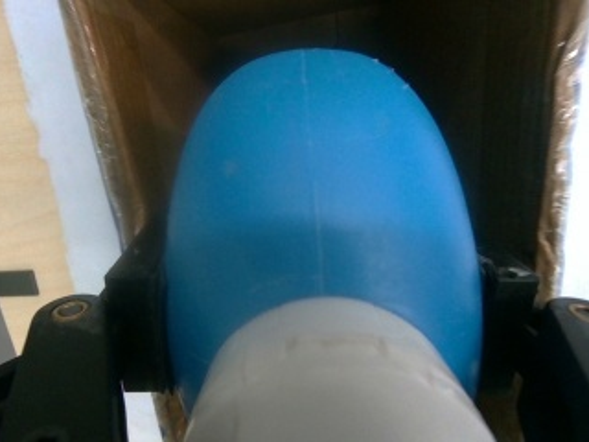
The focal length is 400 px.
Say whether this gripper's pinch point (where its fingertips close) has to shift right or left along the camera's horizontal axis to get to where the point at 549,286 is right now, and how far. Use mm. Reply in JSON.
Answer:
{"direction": "right", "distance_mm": 46}

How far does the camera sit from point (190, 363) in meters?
0.07

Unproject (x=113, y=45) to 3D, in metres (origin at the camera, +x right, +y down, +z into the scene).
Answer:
(-0.042, -0.040, 0.088)

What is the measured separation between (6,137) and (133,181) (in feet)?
0.77

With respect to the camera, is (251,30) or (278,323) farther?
(251,30)

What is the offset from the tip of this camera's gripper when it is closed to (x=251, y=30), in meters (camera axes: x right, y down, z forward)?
(-0.026, -0.115, 0.112)

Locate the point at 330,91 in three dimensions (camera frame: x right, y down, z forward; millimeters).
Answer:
(7, -26, 80)

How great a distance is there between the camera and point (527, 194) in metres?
0.10

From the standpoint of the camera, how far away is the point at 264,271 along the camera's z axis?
69 millimetres

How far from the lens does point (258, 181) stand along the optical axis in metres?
0.07

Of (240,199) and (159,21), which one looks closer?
(240,199)

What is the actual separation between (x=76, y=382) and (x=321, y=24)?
227 mm

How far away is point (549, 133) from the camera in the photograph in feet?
0.28

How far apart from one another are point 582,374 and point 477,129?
7.4 centimetres

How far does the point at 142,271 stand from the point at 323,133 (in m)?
0.04

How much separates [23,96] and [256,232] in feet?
0.84

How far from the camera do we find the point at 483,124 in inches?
4.42

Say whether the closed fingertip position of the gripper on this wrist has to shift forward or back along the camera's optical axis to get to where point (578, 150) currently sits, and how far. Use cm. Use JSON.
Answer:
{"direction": "forward", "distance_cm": 13.4}

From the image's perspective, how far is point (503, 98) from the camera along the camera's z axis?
10.1cm

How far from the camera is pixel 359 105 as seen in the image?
0.260 feet

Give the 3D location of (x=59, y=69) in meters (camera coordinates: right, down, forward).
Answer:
(-0.143, -0.093, 0.231)

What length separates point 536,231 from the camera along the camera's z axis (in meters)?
0.09

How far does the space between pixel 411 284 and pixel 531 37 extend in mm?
62

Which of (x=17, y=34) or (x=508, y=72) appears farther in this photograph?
(x=17, y=34)

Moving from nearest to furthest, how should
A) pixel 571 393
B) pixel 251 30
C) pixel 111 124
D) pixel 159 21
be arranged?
pixel 571 393 → pixel 111 124 → pixel 159 21 → pixel 251 30

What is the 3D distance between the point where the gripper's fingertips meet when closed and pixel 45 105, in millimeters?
214

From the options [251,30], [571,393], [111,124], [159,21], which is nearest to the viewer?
[571,393]
